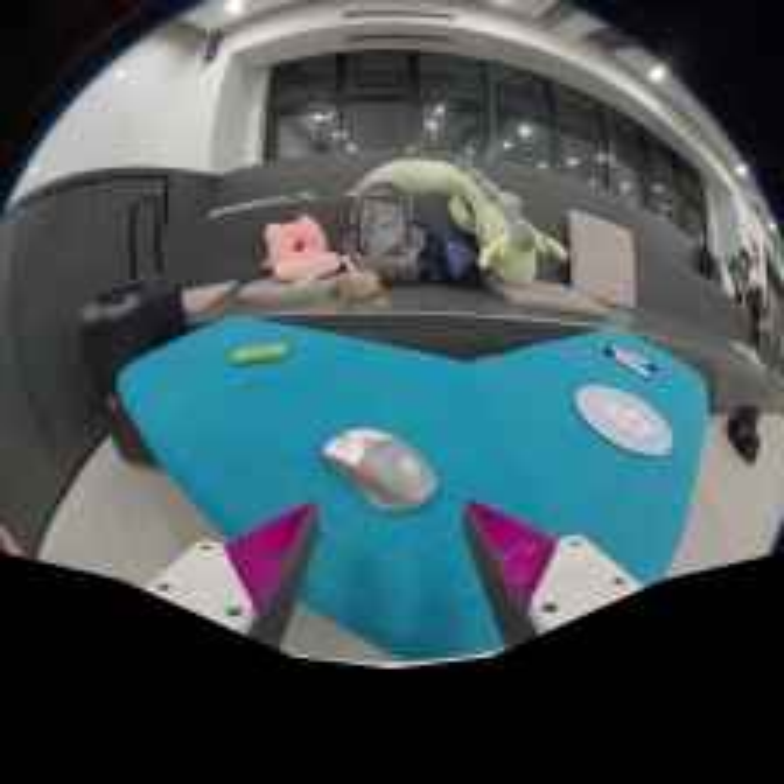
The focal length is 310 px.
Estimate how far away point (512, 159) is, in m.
2.072
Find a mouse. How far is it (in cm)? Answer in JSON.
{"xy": [390, 474], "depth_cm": 27.5}
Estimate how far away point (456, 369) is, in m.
0.532
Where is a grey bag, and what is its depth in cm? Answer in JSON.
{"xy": [383, 236], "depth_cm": 111.1}
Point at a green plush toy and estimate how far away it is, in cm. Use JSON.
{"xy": [509, 243], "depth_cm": 98.0}
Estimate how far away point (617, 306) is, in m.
1.232
